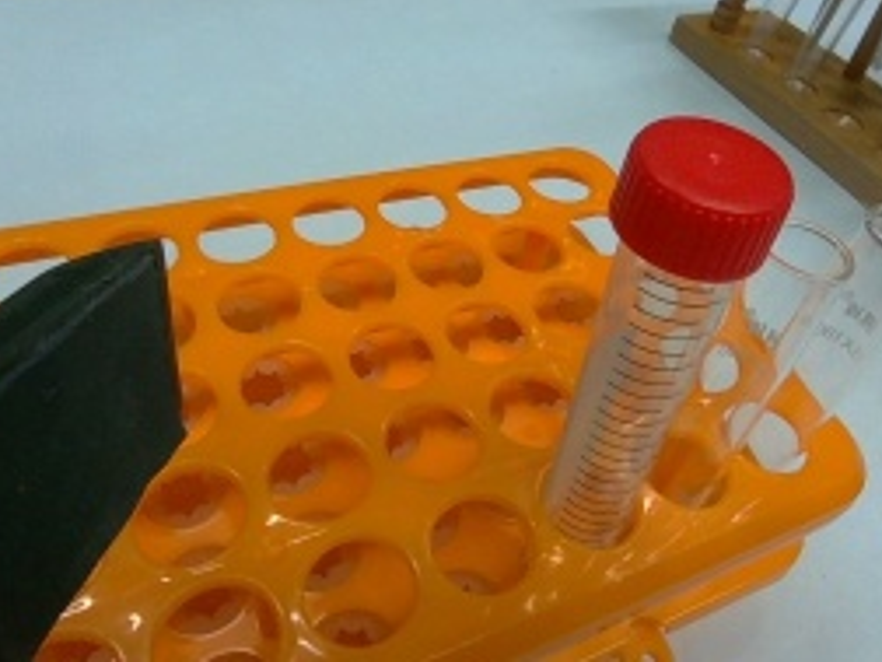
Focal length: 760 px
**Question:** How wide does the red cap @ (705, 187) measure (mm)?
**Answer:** 19

